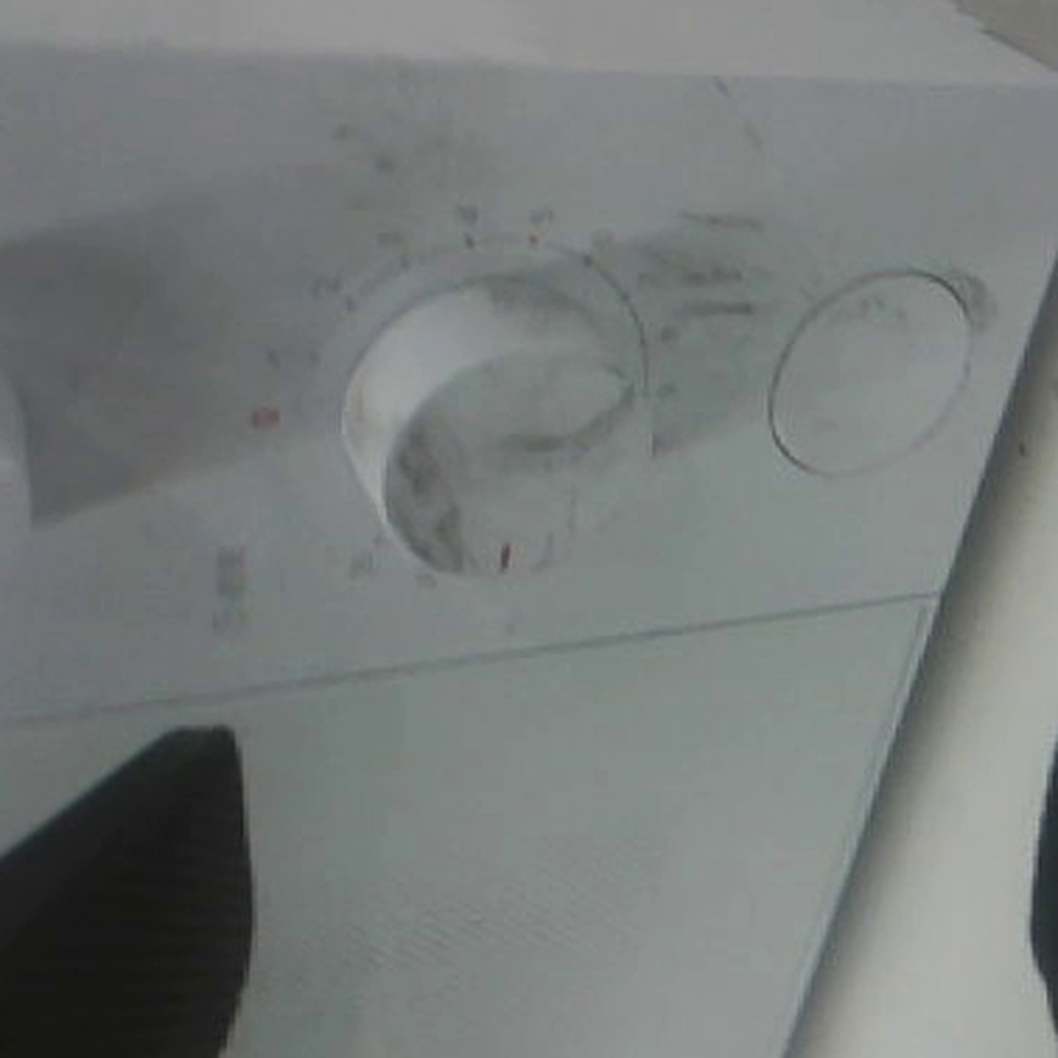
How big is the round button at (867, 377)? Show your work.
True span ≈ 3.5 cm
Opposite edges: (806, 470), (933, 279)
Span in pixels = √((933 - 806)² + (470 - 279)²) = 229 px
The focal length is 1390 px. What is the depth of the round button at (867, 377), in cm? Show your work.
Depth = focal length · true span / span in pixels = 1390 · 3.5 / 229 = 21.2 cm
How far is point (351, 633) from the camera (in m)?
0.20
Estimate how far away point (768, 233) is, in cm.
19.1
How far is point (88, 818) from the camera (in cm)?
9.8
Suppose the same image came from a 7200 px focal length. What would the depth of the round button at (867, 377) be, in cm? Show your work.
Depth = focal length · true span / span in pixels = 7200 · 3.5 / 229 = 110.0 cm
